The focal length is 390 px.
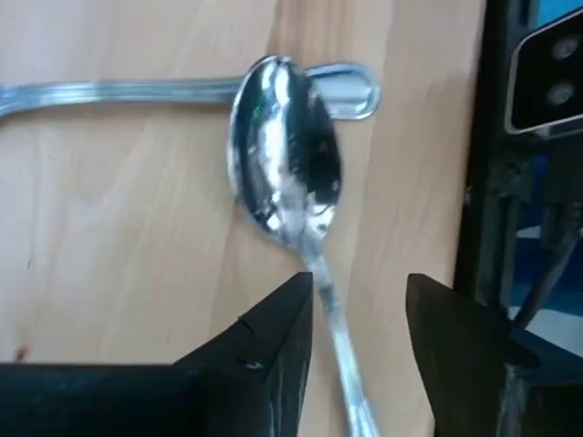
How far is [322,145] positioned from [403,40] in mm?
72

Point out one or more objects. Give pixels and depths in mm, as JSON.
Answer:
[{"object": "fork", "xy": [40, 94], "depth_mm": 117}]

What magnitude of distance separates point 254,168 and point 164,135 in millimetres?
32

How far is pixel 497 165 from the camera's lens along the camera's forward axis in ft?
0.509

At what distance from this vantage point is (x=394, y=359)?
0.152 metres

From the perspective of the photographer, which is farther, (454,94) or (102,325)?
(454,94)

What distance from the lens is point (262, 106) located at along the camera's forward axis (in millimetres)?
120

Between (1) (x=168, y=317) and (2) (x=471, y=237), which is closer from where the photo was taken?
(1) (x=168, y=317)

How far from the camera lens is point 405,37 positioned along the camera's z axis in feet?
0.542

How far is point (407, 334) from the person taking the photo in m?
0.155

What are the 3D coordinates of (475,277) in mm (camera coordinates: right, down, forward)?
(76, 24, 158)

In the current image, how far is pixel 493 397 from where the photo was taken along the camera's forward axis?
60 millimetres

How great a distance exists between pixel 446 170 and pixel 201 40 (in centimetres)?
11.0

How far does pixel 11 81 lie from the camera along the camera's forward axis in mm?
117

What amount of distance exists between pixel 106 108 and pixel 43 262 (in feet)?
0.163

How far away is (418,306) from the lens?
0.295 feet

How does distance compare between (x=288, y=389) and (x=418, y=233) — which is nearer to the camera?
(x=288, y=389)

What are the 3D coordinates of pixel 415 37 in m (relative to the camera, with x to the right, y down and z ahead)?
(0.054, -0.078, 0.167)
